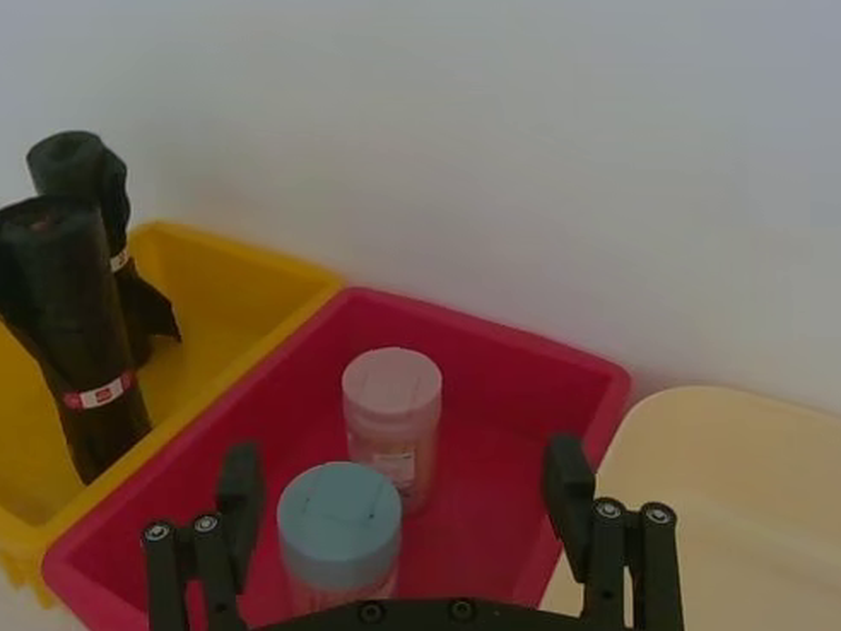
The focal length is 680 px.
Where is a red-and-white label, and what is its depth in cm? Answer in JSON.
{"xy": [111, 390], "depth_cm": 33.9}
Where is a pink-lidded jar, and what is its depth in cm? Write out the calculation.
Position in the image: (394, 382)
Edges: (347, 430), (436, 430)
Size in the image = 436 − 347 = 89 px
True size ≈ 4.3 cm
Depth = focal length × true size ÷ size in the image = 680 × 4.3 ÷ 89 = 32.9 cm
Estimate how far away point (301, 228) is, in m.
0.450
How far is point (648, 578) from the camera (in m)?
0.132
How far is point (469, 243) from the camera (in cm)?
38.3
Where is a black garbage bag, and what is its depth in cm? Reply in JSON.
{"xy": [70, 163], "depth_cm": 37.1}
